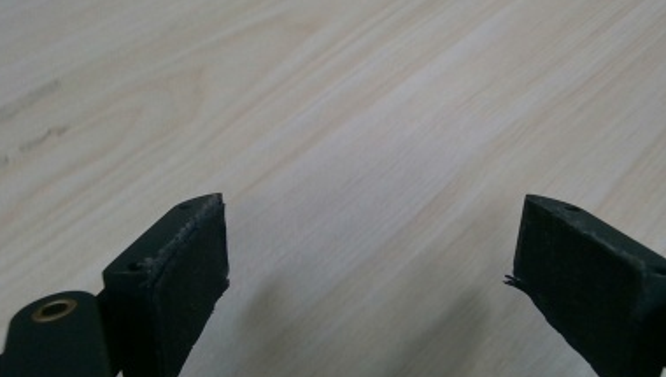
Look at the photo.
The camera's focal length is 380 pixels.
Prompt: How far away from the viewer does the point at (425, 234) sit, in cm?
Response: 12 cm

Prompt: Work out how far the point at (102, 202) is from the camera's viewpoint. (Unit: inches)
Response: 5 in

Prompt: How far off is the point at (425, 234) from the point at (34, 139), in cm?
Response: 15 cm

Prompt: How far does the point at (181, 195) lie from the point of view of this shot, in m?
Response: 0.13 m

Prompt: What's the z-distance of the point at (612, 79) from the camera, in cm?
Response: 15 cm

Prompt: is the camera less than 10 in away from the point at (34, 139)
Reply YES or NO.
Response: YES

